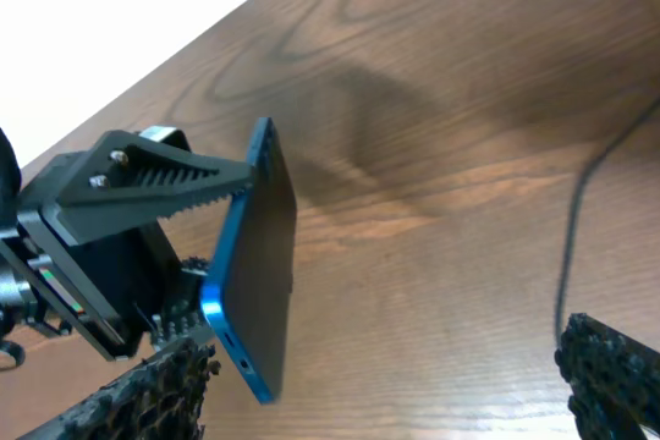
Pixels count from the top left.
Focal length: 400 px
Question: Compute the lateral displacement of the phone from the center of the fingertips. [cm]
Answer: Left 5.1 centimetres

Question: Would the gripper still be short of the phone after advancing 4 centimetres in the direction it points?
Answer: Yes

